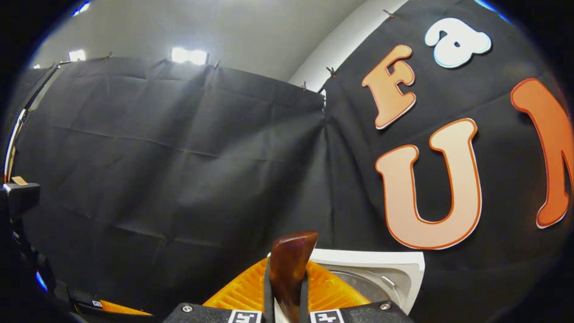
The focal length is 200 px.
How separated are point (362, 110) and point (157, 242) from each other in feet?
3.090

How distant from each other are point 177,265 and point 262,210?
15.12 inches

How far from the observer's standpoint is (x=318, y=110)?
111.4cm

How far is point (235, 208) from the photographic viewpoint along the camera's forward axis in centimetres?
64.7

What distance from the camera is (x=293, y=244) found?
0.093m

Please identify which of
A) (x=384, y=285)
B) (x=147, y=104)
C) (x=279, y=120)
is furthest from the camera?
(x=279, y=120)

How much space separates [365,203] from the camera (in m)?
0.626

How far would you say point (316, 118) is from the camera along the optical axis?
41.06 inches

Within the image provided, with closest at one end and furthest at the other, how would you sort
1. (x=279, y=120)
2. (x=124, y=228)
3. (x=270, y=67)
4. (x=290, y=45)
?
(x=124, y=228) → (x=279, y=120) → (x=290, y=45) → (x=270, y=67)

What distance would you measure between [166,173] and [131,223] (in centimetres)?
25.2

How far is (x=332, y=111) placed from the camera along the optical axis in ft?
3.231

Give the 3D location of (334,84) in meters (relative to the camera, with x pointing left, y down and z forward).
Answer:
(-0.278, -0.521, 1.044)

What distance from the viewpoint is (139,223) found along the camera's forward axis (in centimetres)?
48.6

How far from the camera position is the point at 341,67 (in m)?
0.967

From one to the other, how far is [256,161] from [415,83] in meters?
0.662

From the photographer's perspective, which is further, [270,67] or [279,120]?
[270,67]

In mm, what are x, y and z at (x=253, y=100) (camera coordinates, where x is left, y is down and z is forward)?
(170, -362, 958)

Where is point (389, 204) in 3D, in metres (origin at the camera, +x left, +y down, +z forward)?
(-0.293, 0.136, 0.483)

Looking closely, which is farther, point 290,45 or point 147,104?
point 290,45

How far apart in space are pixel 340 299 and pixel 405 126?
0.550 m

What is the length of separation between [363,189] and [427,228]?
0.330 metres

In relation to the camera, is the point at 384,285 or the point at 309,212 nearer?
the point at 384,285

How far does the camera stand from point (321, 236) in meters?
0.665
